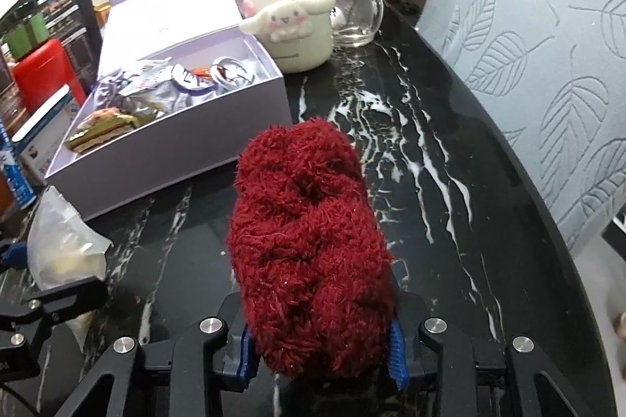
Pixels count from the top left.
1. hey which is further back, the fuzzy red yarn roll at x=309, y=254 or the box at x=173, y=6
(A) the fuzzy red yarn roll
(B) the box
B
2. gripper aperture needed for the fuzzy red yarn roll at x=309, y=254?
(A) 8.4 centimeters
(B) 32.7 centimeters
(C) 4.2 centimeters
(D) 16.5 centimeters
C
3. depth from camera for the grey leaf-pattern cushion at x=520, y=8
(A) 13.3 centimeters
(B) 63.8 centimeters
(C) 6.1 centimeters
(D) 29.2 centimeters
D
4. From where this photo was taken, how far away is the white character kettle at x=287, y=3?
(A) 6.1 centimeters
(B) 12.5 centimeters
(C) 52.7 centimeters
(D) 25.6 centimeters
D
